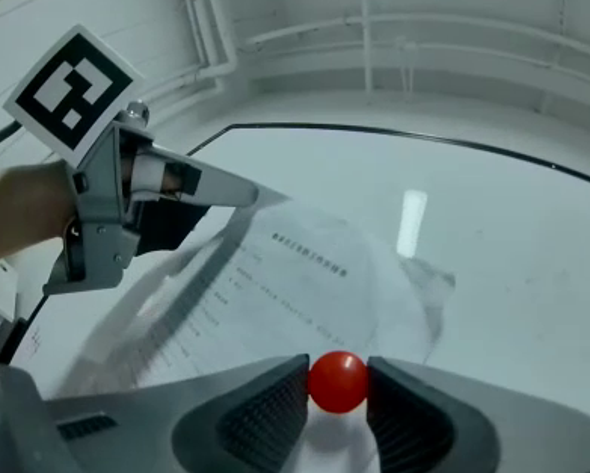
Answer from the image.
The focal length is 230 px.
### How far is the paper at <295, 274> from me, looking through this camera?
(a) 0.799 m
(b) 0.179 m
(c) 0.379 m
(d) 0.085 m
b

### Could you tell me how far apart the paper at <295, 274> and the spot at <447, 207> really are?
(a) 0.262 m
(b) 0.429 m
(c) 0.160 m
c

### Could you figure out which of the spot at <397, 271> and the magnet at <340, 380> is farther away?
(a) the magnet at <340, 380>
(b) the spot at <397, 271>
b

### What's the distance from my viewpoint to the spot at <457, 221>?
(a) 0.283 m
(b) 0.725 m
(c) 0.177 m
(d) 0.453 m
c

### Estimate the distance from the camera to the spot at <468, 230>.
(a) 0.167 m
(b) 0.036 m
(c) 0.078 m
a

### which of the spot at <260, 49> and the spot at <447, 207> does the camera see from farther away
(a) the spot at <447, 207>
(b) the spot at <260, 49>
b

### closer one? the spot at <533, 286> / the spot at <509, 53>
(a) the spot at <533, 286>
(b) the spot at <509, 53>
a

### Measure how far the magnet at <340, 380> and the spot at <509, 53> are from each other.
(a) 3.283 m
(b) 2.085 m
b

